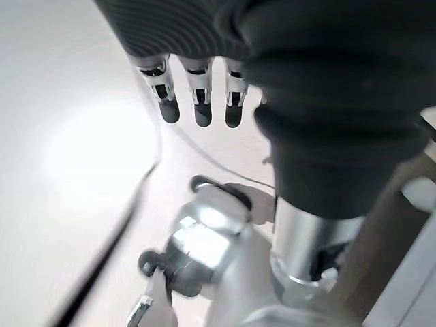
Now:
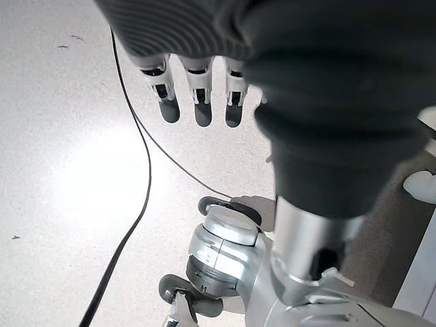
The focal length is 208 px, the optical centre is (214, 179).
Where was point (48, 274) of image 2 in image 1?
[27, 236]
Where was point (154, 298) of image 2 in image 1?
[133, 273]
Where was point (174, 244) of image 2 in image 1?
[159, 222]
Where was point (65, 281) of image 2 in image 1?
[43, 245]
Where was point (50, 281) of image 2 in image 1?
[27, 243]
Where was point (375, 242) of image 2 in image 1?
[364, 244]
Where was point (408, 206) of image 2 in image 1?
[403, 212]
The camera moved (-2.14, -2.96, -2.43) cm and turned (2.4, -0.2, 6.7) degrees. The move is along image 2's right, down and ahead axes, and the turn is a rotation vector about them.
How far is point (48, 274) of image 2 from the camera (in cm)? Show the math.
Same point in image 1: (27, 236)
Lens distortion: small
Corrected for the turn = (27, 236) rotated by (-2.4, 0.2, -6.7) degrees = (34, 267)
Parallax in x = 34 − 48 = -14 px
Pixels from centre = 34 − 214 = -180 px
Depth = (focal length × move right − pixels from centre × move ahead) / parallax = (208 × (-2.14) − (-180) × (-2.43)) / (-14) = (-445.12 − 437.4) / (-14) = -882.52 / (-14) = 63.0 cm
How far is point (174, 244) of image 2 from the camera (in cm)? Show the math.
Same point in image 1: (159, 222)
Lens distortion: small
Corrected for the turn = (159, 222) rotated by (-2.4, 0.2, -6.7) degrees = (165, 237)
Parallax in x = 165 − 174 = -9 px, too small to triangulate
Depth by eye ≈ 65.9 cm
